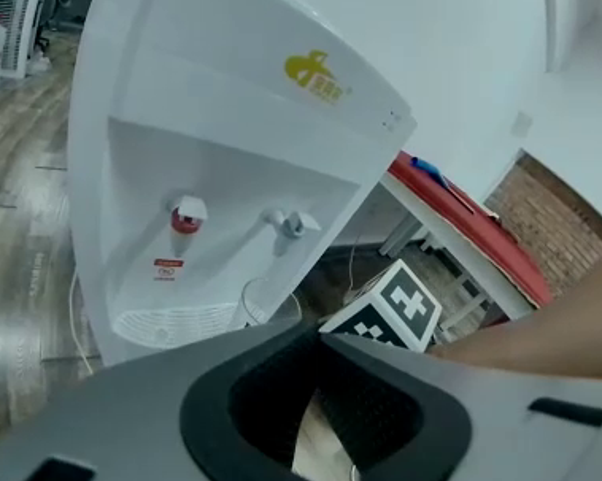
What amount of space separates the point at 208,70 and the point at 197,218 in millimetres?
105

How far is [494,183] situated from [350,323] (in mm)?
2543

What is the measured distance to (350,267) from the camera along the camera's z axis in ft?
4.856

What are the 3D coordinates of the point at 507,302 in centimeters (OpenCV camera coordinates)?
(39.4, 12.8, 37.0)

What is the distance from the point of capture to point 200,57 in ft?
0.374

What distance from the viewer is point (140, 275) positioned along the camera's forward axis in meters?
0.264

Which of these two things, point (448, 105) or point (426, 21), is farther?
point (448, 105)

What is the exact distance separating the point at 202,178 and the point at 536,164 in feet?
8.884

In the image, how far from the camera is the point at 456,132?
1.089 metres

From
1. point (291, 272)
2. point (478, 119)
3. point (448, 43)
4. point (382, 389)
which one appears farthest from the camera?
point (478, 119)

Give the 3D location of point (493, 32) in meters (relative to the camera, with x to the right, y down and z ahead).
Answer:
(0.854, -0.916, 0.653)

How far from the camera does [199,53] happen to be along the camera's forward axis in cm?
11.1

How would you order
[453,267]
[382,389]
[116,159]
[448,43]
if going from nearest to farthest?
[382,389] < [116,159] < [448,43] < [453,267]

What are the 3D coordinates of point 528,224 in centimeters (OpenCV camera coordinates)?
(209.9, -10.4, 170.5)

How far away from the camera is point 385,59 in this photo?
0.599m

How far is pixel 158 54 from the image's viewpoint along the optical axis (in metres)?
0.103

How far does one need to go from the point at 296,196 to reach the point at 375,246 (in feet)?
5.000

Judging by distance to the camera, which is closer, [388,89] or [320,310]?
[388,89]

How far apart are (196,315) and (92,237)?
21.4 centimetres

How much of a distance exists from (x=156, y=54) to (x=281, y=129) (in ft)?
0.324

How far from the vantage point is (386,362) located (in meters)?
0.077

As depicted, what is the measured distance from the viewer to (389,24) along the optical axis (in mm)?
511

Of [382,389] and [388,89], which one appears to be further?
[388,89]
